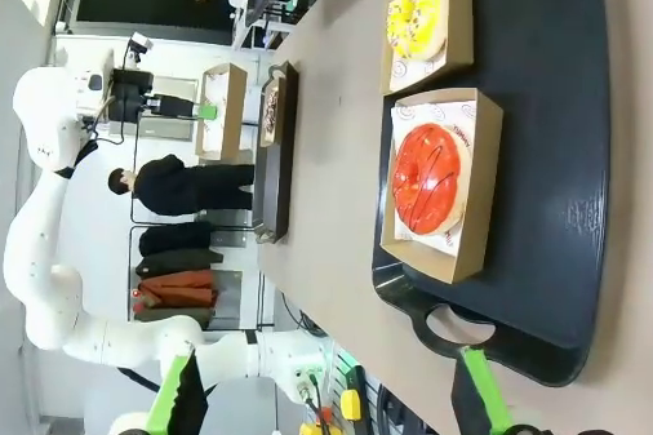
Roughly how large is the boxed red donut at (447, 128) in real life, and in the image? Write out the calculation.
True span ~ 15.2 cm
Edge pixels: (432, 276), (449, 89)
Span in the image = sqrt((449 - 432)**2 + (276 - 89)**2) = 188 px
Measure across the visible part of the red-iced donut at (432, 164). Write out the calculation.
True span ~ 9.1 cm
Edge pixels: (431, 124), (431, 234)
Span in the image = 234 - 124 = 110 px
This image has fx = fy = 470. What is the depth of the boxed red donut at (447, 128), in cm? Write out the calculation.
Depth = focal length * true span / span in the image = 470 * 15.2 / 188 = 38.0 cm
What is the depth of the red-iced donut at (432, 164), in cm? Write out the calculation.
Depth = focal length * true span / span in the image = 470 * 9.1 / 110 = 38.9 cm
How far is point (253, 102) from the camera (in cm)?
454.3
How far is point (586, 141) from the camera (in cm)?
25.5
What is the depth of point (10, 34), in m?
2.944
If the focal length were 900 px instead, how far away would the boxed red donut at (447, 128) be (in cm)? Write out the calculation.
Depth = focal length * true span / span in the image = 900 * 15.2 / 188 = 72.8 cm
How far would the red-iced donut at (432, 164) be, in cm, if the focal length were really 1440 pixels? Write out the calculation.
Depth = focal length * true span / span in the image = 1440 * 9.1 / 110 = 119.1 cm
